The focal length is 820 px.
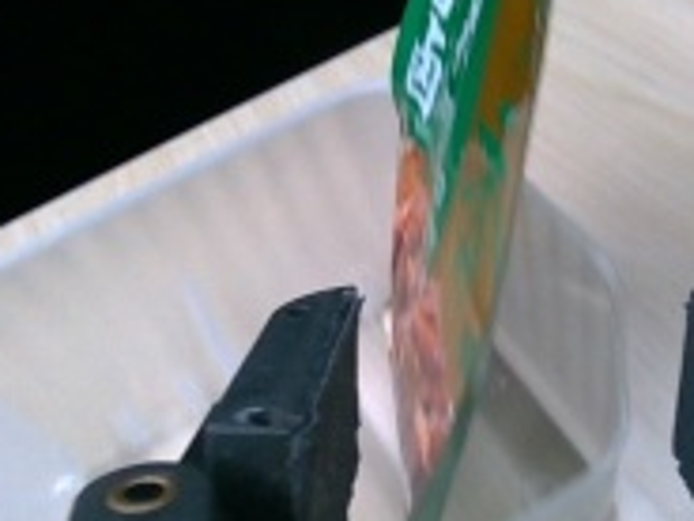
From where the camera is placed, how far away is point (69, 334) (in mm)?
284

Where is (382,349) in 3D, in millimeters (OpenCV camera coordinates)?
(14, 34, 313)

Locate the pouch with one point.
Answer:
(462,156)

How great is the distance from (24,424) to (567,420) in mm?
187

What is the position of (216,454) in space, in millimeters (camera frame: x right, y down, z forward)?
(-11, 17, 73)

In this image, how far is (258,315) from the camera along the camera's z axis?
30.8cm

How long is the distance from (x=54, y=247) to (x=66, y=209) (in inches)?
7.32

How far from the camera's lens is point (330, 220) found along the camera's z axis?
0.300 meters

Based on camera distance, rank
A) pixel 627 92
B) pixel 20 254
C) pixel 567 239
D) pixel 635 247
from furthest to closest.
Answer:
pixel 627 92 > pixel 635 247 > pixel 20 254 > pixel 567 239

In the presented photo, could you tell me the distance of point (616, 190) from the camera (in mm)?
338

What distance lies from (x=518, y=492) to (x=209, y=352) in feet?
0.406

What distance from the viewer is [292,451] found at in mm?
71

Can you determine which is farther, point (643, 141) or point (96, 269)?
point (643, 141)

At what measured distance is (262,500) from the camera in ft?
0.238

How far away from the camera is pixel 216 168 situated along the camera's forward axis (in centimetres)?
27.3

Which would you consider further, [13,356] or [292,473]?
[13,356]

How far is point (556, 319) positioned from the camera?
0.786ft

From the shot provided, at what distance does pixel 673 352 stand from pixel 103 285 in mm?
195
